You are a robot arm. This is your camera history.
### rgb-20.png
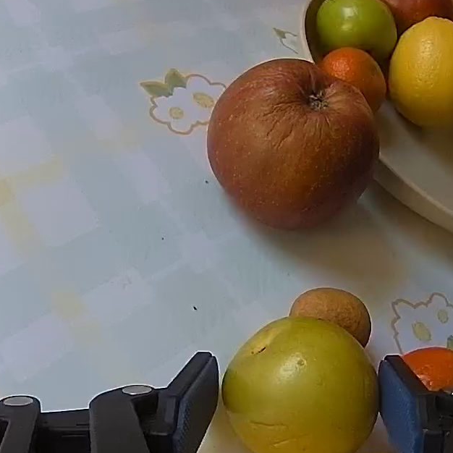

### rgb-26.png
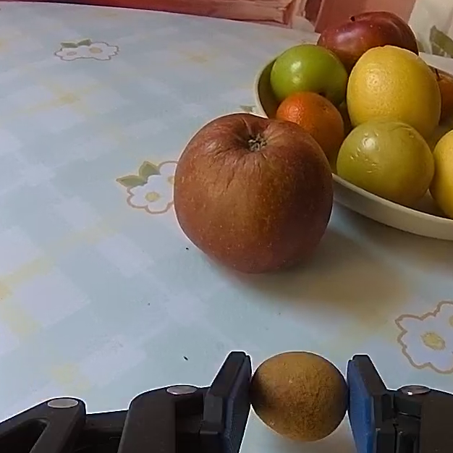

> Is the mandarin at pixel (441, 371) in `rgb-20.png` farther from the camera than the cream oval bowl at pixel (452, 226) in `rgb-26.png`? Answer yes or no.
No
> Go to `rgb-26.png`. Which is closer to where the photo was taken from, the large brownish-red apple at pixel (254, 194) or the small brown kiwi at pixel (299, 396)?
small brown kiwi
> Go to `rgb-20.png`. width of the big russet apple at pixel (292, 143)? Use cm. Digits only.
6
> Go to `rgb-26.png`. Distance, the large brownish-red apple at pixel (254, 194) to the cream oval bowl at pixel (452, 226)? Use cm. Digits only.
10
